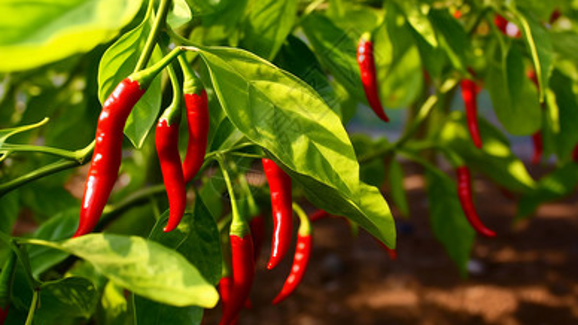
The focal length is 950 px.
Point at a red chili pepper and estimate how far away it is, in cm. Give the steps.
Location: (112, 142)
Endpoints: (76, 236), (175, 49)
Apparent size = √((175 - 76)² + (236 - 49)²) = 212 px
True size ≈ 8.8 cm
Distance from the camera = focal length × true size / apparent size = 950 × 8.8 / 212 = 39.4 cm
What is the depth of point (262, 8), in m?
0.500
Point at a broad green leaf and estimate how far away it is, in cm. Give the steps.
Location: (297, 134)
Endpoints: (213, 48), (394, 243)
Apparent size = √((394 - 213)² + (243 - 48)²) = 266 px
True size ≈ 11.0 cm
Distance from the camera = focal length × true size / apparent size = 950 × 11.0 / 266 = 39.3 cm
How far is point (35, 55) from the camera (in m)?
0.301
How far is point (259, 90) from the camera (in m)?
0.394
